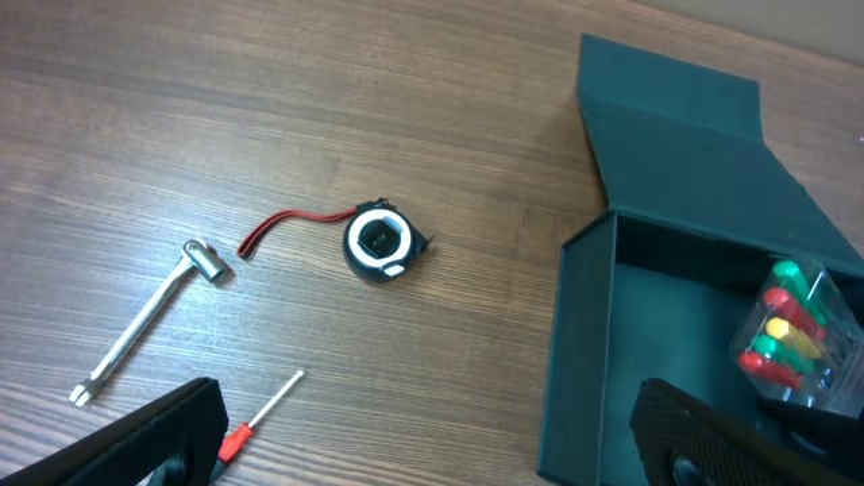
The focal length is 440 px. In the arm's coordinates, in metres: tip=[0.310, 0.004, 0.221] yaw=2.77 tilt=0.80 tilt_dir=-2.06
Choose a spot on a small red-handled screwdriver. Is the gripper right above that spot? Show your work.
Small red-handled screwdriver: at (235, 440)
Spot straight below the gripper: (388, 398)
Gap right in the image: about -0.100 m
Gap up in the image: about -0.028 m
Image right, in the arm's axes = (cos(yaw), sin(yaw)) = (cos(2.77), sin(2.77)) = (-0.932, 0.363)
Image up, in the arm's axes = (-sin(yaw), cos(yaw)) = (-0.363, -0.932)
Move = gap right * image right + gap up * image up = -0.100 * (-0.932, 0.363) + (-0.028) * (-0.363, -0.932) = (0.103, -0.010) m
Target = tip + move = (0.310, 0.004) + (0.103, -0.010) = (0.413, -0.006) m
Distance to move = sqrt(0.103^2 + (-0.010)^2) = 0.103 m
Lined up (within 0.02 m)? 0.103 >= 0.02, so no
